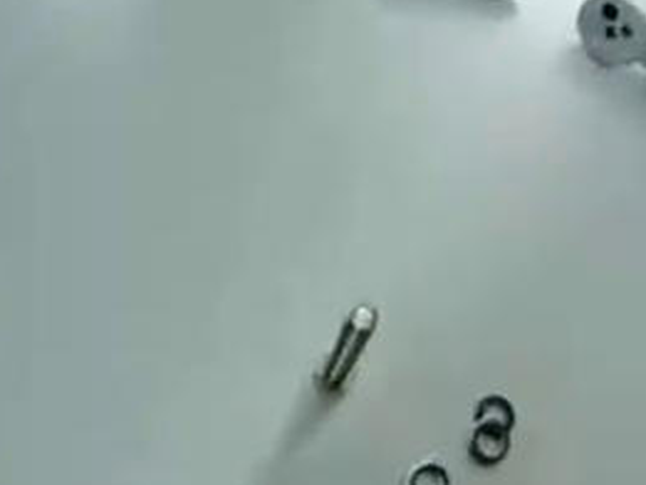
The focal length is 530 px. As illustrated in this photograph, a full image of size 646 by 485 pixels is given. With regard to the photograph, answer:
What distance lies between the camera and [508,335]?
0.791 ft

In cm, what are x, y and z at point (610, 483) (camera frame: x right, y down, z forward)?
(14.5, 10.5, 20.9)

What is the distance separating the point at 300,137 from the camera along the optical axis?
0.949ft

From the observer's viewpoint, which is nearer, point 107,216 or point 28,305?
point 28,305

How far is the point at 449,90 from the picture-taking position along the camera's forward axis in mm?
332

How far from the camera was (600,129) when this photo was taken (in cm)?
34.3

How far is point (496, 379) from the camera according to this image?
228 millimetres

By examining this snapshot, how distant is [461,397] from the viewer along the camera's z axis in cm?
22.1

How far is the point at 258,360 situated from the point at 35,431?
101 mm

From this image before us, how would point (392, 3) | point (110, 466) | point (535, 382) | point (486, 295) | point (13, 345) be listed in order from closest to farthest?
point (110, 466), point (13, 345), point (535, 382), point (486, 295), point (392, 3)

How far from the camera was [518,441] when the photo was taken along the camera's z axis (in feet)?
0.701

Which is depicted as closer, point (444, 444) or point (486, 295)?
point (444, 444)

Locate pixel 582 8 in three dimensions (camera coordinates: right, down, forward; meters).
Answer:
(0.227, -0.208, 0.380)

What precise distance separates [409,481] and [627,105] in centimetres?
35.2

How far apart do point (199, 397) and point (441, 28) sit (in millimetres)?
320

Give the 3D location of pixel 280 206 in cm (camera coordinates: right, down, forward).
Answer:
(-2.0, -1.8, 26.1)

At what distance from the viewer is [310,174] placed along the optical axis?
10.82 inches

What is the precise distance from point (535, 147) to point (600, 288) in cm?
9.8

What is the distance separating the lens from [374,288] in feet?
0.799

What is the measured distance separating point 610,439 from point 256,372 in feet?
0.582

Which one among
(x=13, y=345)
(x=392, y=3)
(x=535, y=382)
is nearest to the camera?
(x=13, y=345)

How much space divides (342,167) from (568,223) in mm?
135

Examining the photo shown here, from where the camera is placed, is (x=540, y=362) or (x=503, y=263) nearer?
(x=540, y=362)
